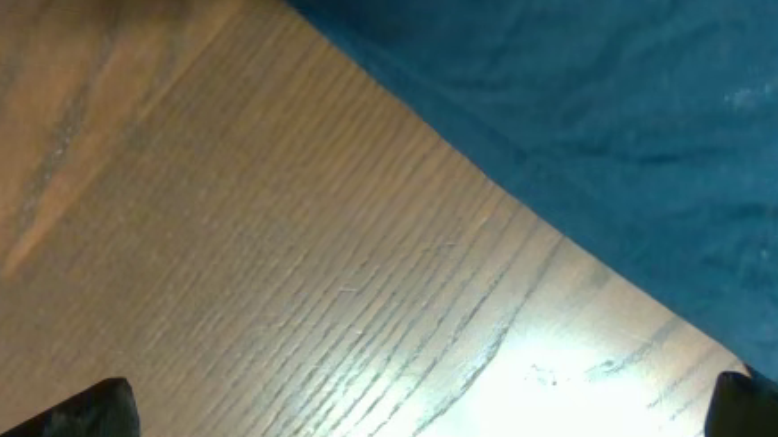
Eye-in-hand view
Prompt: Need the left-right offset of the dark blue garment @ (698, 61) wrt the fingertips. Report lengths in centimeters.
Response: right 10.1

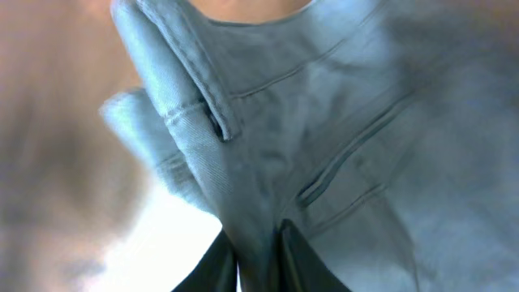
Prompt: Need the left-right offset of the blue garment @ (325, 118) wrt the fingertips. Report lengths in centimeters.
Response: right 5.1

